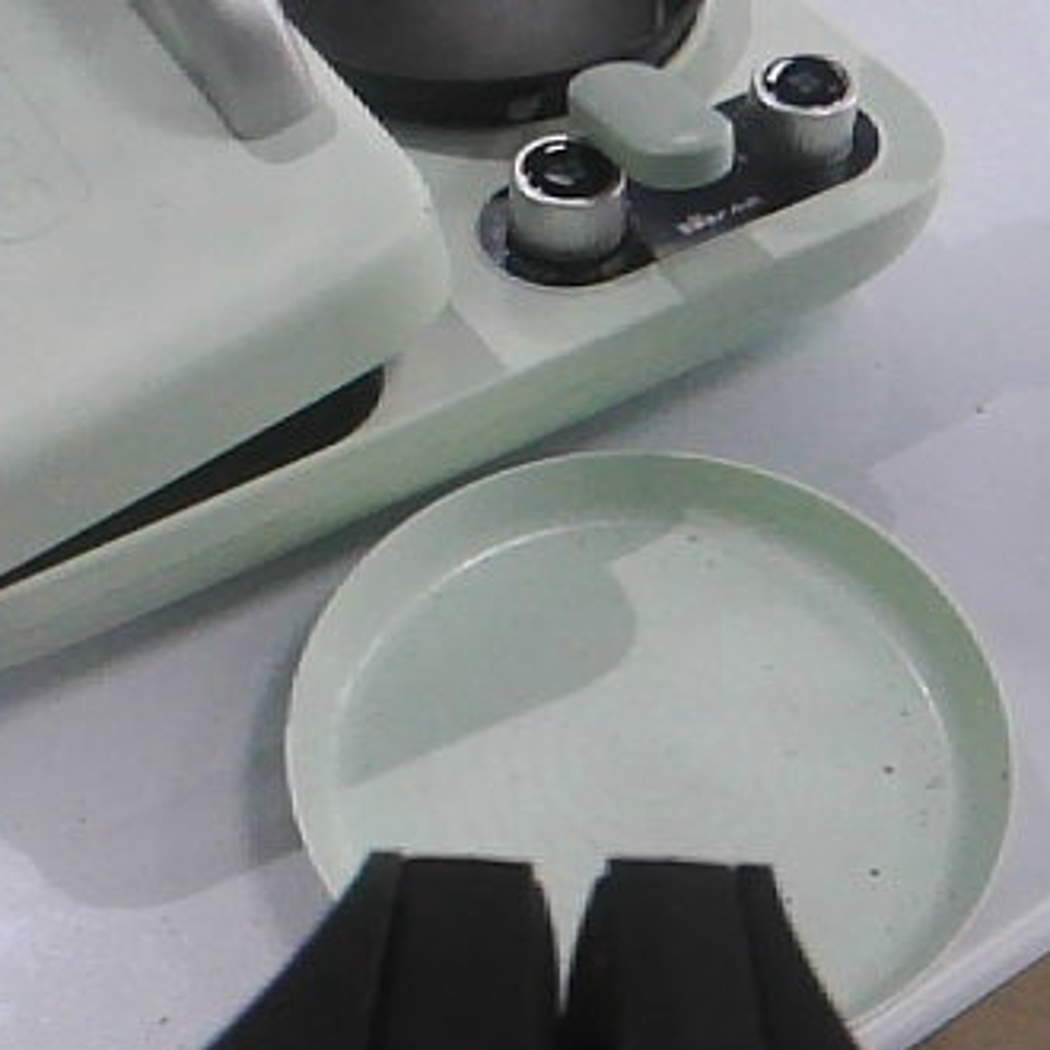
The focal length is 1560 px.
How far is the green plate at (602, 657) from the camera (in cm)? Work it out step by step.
Physical size ~ 18.4 cm
Edge pixels: (318, 625), (1008, 791)
Size in the image = sqrt((1008 - 318)**2 + (791 - 625)**2) = 710 px
Depth = focal length * physical size / size in the image = 1560 * 18.4 / 710 = 40.4 cm
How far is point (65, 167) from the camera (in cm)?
38.0
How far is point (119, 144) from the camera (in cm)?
38.2
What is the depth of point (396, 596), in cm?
43.1
